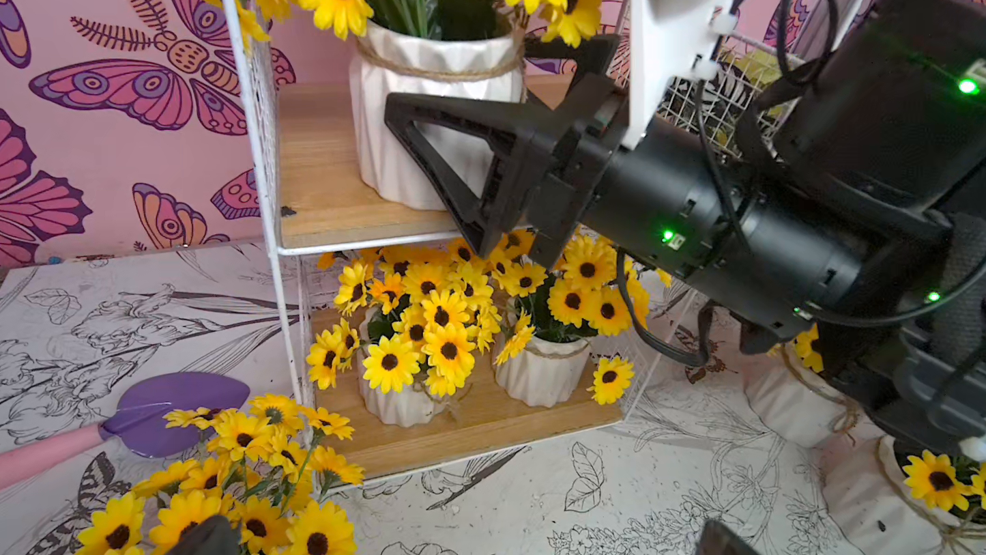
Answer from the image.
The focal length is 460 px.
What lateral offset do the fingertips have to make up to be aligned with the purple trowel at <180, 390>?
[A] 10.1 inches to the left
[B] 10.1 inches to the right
A
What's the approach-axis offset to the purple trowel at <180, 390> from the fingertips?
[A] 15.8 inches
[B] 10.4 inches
B
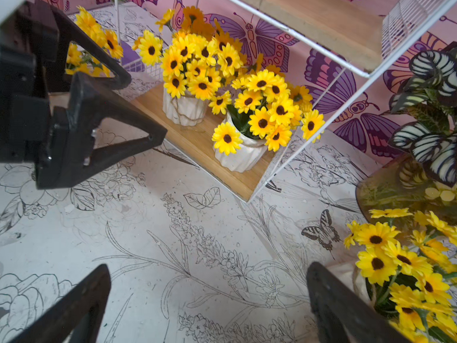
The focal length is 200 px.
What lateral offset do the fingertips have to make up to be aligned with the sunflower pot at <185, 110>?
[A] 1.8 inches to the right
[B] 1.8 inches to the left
B
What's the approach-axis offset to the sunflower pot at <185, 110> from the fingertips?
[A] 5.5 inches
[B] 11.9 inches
B
